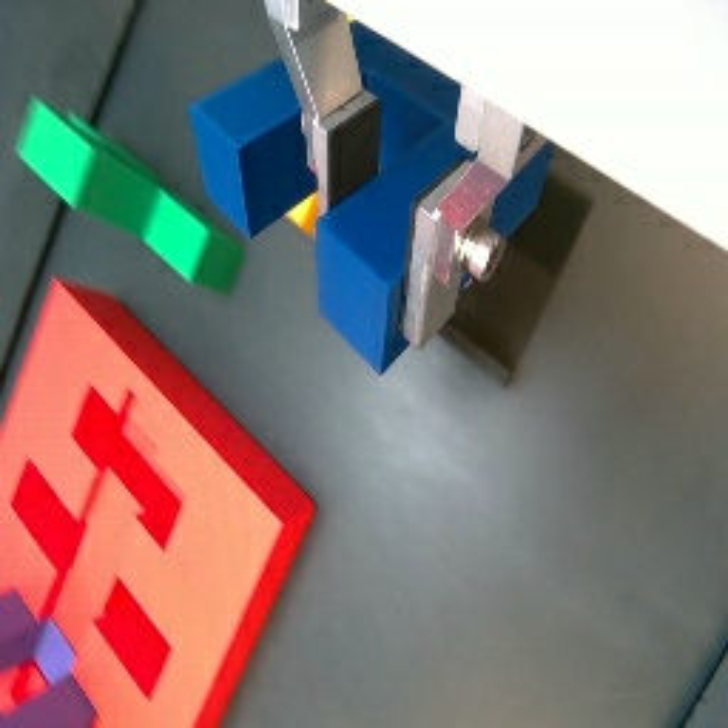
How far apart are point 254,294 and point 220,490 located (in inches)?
4.58

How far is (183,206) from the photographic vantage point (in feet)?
1.027

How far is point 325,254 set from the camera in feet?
0.500

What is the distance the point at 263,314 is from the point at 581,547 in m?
0.241

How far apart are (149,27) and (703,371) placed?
0.457 meters

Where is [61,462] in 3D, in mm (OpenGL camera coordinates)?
(-216, -52, -324)

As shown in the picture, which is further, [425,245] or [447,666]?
[447,666]

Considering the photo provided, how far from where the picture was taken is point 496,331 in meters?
0.272

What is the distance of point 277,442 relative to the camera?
32.6 centimetres

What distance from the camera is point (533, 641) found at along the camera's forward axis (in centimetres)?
26.3

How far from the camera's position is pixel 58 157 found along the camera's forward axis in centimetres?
27.4

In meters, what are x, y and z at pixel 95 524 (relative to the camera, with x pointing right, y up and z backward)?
(-0.191, -0.087, -0.324)

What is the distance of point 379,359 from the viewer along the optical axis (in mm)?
155

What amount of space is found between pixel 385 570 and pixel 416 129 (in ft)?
0.674

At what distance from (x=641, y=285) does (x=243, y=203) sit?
0.222 metres

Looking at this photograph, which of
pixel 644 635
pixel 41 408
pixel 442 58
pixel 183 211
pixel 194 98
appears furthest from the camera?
pixel 194 98

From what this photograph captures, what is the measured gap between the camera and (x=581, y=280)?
0.864 feet

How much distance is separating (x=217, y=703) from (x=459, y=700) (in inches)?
6.42

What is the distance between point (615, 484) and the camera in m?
0.252

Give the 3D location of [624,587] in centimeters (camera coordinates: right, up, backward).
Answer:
(15.2, -9.3, -24.9)

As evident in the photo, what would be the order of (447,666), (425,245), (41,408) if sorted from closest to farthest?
(425,245) → (447,666) → (41,408)

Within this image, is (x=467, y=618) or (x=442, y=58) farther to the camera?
(x=467, y=618)
